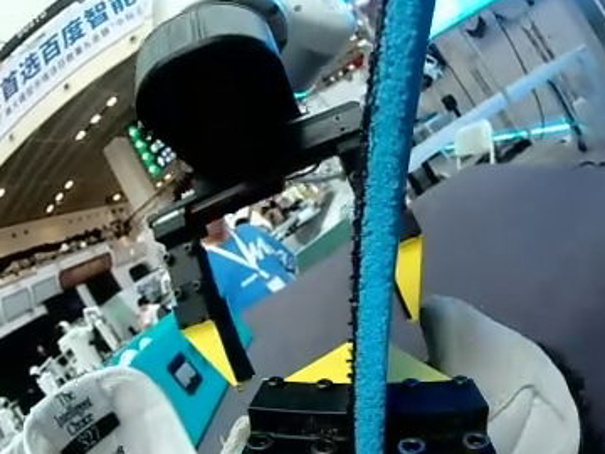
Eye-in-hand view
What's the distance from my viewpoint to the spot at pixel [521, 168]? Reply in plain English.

I'd say 552 mm.

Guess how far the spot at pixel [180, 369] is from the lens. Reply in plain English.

The depth is 479 mm.

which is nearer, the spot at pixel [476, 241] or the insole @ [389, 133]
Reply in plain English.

The insole @ [389, 133], it seems.

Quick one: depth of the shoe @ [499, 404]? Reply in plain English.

The camera is 90 mm from the shoe @ [499, 404].

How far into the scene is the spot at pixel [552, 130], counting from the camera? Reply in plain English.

The camera is 2932 mm from the spot at pixel [552, 130].

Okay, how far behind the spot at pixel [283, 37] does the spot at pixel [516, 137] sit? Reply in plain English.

It's 3333 mm farther away.

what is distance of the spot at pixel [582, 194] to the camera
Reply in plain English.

The spot at pixel [582, 194] sits about 318 mm away.

